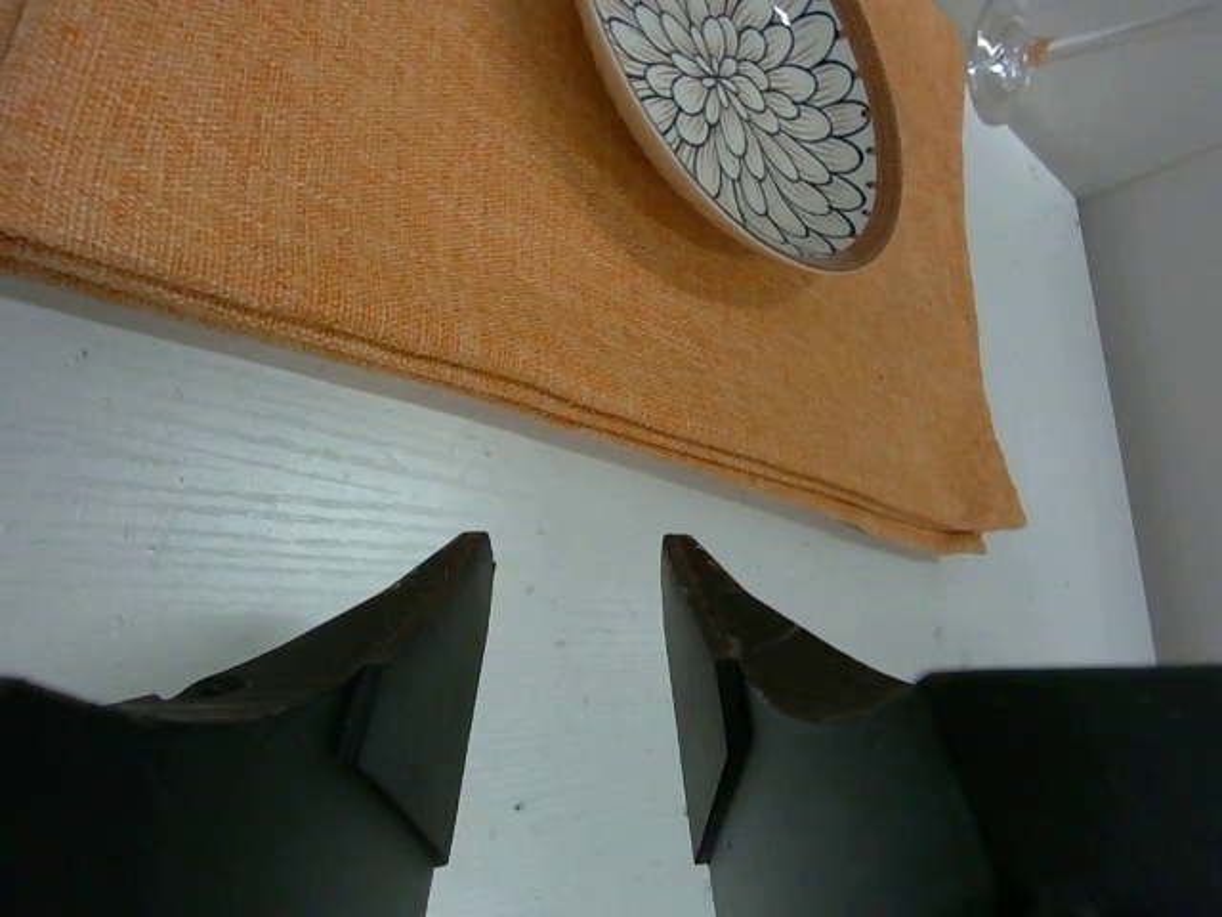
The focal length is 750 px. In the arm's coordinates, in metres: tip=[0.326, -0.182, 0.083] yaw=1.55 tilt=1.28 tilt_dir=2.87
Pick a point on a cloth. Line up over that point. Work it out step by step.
Cloth: at (409, 190)
Going straight down, the gripper lands at: (415, 593)
Offset right in the image ≈ -0.019 m
Offset up in the image ≈ 0.114 m
Image right, in the arm's axes = (cos(yaw), sin(yaw)) = (cos(1.55), sin(1.55)) = (0.021, 1.000)
Image up, in the arm's axes = (-sin(yaw), cos(yaw)) = (-1.000, 0.021)
Move = offset right × image right + offset up × image up = -0.019 × (0.021, 1.000) + 0.114 × (-1.000, 0.021) = (-0.114, -0.017) m
New position = tip + move = (0.326, -0.182) + (-0.114, -0.017) = (0.212, -0.199) m
Distance to move = √((-0.114)² + (-0.017)²) = 0.115 m
Lined up before the move (within 0.02 m)? 0.115 ≥ 0.02, so no
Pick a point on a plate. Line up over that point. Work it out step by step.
Plate: at (753, 100)
Going straight down, the gripper lands at: (415, 593)
Offset right in the image ≈ 0.136 m
Offset up in the image ≈ 0.236 m
Image right, in the arm's axes = (cos(yaw), sin(yaw)) = (cos(1.55), sin(1.55)) = (0.021, 1.000)
Image up, in the arm's axes = (-sin(yaw), cos(yaw)) = (-1.000, 0.021)
Move = offset right × image right + offset up × image up = 0.136 × (0.021, 1.000) + 0.236 × (-1.000, 0.021) = (-0.233, 0.141) m
New position = tip + move = (0.326, -0.182) + (-0.233, 0.141) = (0.093, -0.041) m
Distance to move = √((-0.233)² + 0.141²) = 0.272 m
Lined up before the move (within 0.02 m)? 0.272 ≥ 0.02, so no
